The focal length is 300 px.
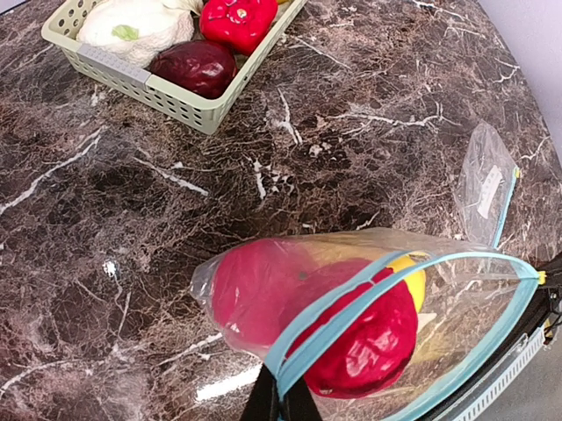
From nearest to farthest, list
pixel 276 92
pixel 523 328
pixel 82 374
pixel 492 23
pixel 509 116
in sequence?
1. pixel 82 374
2. pixel 276 92
3. pixel 523 328
4. pixel 509 116
5. pixel 492 23

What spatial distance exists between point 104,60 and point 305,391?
261 mm

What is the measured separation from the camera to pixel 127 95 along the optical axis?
27.9 cm

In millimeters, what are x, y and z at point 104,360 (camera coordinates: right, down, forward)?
(-166, 147, 238)

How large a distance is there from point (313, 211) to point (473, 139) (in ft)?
0.891

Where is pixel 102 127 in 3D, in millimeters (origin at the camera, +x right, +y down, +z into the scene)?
(-179, -88, 272)

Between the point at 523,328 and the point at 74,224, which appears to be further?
the point at 523,328

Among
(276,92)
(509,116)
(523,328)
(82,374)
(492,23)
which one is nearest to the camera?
(82,374)

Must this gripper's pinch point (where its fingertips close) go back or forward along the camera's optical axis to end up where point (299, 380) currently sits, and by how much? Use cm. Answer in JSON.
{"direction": "back", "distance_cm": 1.7}

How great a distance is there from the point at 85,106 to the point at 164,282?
208 mm

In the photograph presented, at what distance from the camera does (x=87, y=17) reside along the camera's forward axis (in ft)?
0.721

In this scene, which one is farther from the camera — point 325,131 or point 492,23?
point 492,23

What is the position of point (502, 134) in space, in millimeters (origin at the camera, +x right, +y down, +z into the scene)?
(400, -135, 409)

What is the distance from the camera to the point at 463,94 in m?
0.397

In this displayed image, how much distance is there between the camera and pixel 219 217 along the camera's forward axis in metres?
0.286

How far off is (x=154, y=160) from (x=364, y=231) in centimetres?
22.6

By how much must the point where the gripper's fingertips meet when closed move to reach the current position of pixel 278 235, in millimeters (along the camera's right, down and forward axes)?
(3, -31, 204)

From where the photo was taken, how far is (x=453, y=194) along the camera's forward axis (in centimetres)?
35.6

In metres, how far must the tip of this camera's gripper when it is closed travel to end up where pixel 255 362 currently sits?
0.203

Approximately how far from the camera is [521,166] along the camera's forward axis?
41.1 centimetres

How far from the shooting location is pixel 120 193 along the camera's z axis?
0.268 metres

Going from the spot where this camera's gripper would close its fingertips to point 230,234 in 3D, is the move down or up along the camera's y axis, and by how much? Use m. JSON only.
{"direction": "up", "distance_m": 0.032}

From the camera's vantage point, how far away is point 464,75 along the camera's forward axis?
408mm

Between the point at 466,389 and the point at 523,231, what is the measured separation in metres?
0.276

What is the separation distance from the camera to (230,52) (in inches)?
9.74

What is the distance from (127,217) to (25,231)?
122mm

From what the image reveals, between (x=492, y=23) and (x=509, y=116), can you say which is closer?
(x=509, y=116)
